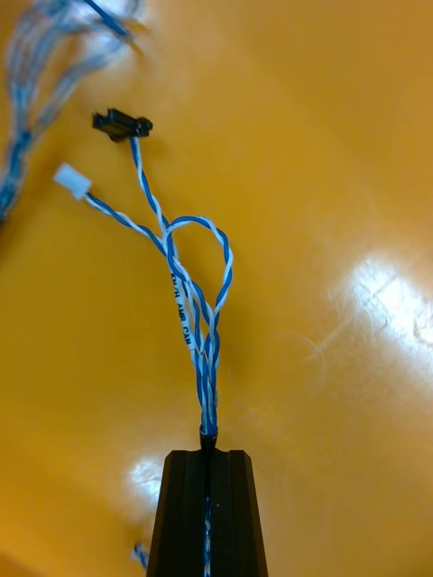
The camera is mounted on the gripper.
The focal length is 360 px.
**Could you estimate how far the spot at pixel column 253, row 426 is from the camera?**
127 millimetres

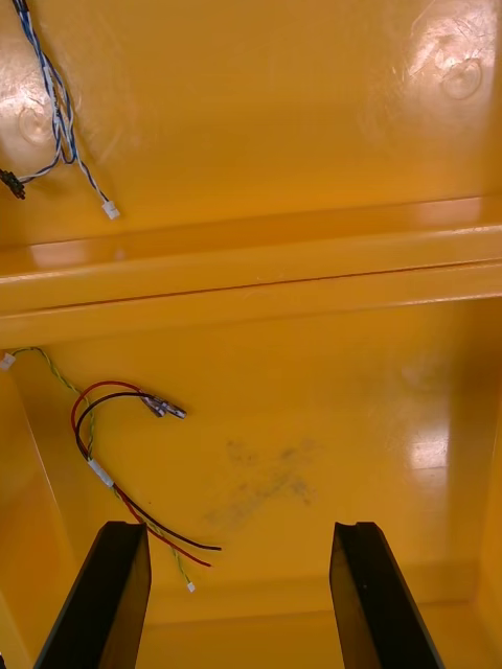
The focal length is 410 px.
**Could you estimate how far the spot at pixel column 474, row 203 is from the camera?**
203 millimetres

